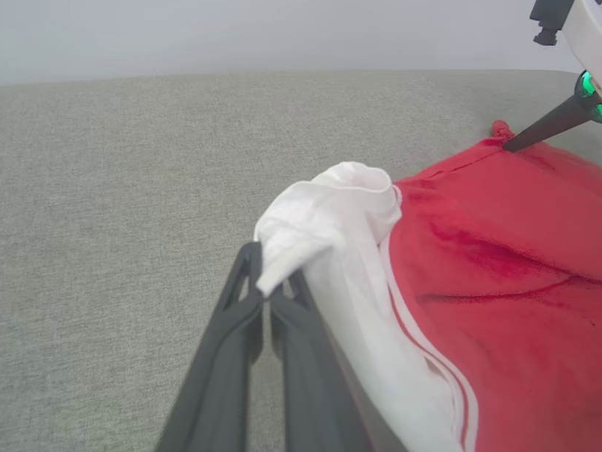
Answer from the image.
(1) i need the depth for the point at column 34, row 251
Use centimetres. Just the number.
Solution: 21.1
(2) I want to know how far the point at column 51, row 100 is from the camera. Use centimetres. Just the number.
Solution: 32.9
(3) For this image, is the camera closer to the point at column 230, row 162 or not, when compared with the point at column 176, row 104?
Solution: Yep.
(4) Give me the range from the camera to the point at column 492, row 84. Use centimetres. Just the number.
Solution: 46.8
(5) What's the camera's distance to the point at column 498, row 1, in centimetres? Just the number.
Solution: 63.4
(6) From this vantage point, how far off is the point at column 530, row 289, in centimetres? Just the number.
Solution: 25.1
